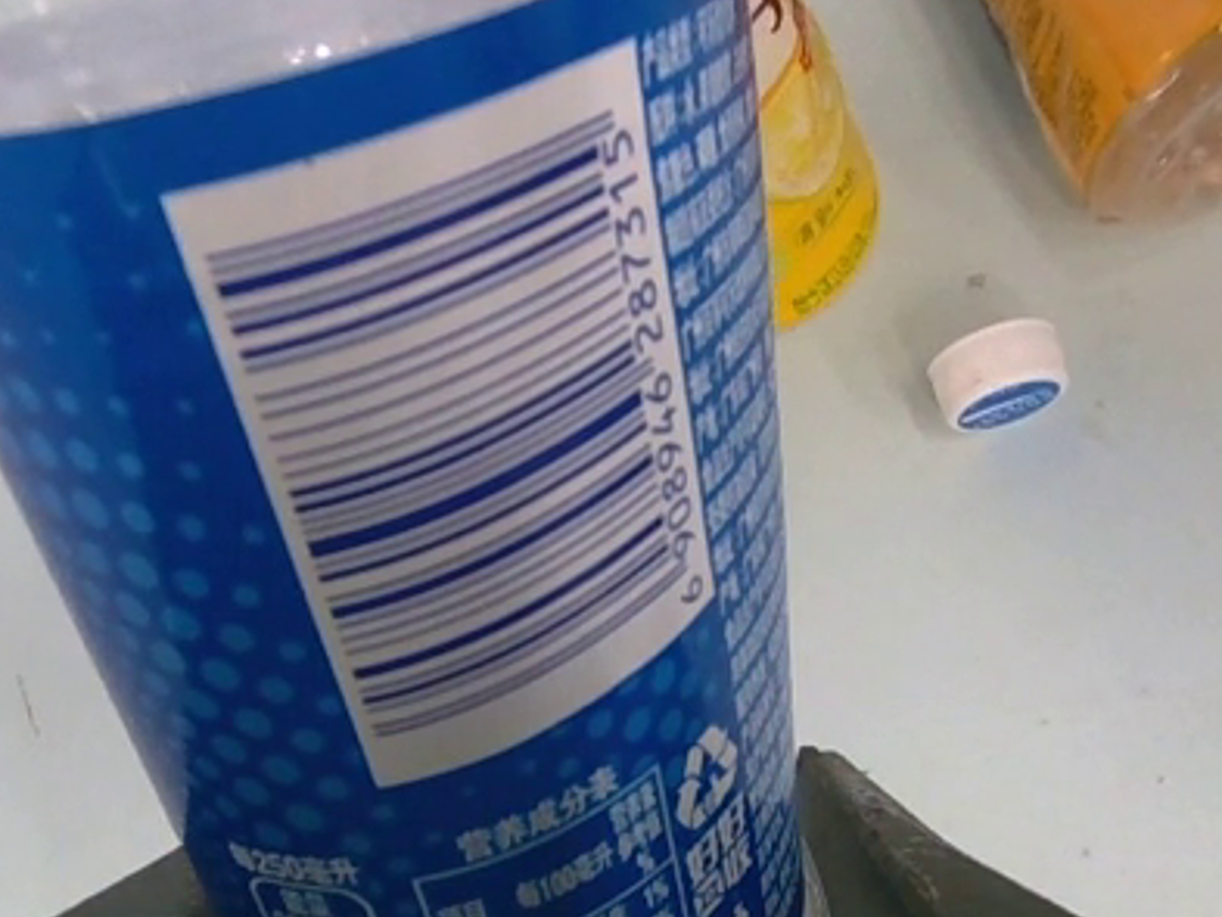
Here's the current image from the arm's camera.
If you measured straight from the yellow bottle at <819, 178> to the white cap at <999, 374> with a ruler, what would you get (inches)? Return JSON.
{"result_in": 2.5}

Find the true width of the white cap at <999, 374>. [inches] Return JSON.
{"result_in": 1.2}

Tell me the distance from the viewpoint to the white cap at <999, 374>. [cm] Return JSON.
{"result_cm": 28.7}

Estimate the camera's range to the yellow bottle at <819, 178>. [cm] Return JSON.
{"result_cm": 29.0}

